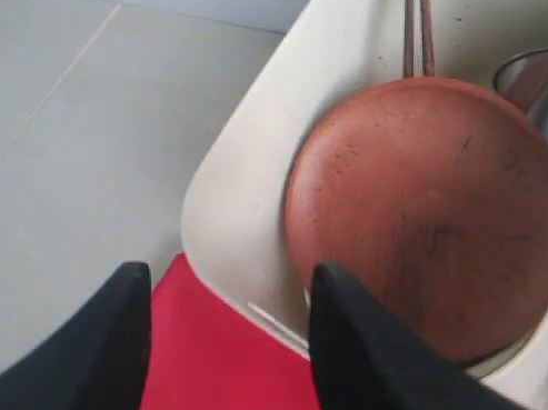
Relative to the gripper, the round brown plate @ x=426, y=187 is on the right.
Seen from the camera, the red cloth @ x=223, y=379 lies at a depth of 37.2 cm.
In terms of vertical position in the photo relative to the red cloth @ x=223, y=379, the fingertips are further up.
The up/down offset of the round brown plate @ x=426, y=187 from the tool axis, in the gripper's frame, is 4.9 cm down.
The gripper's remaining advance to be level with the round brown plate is 16.8 cm.
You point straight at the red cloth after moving 0.2 cm left and 20.2 cm down.
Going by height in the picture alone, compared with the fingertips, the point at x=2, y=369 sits lower.
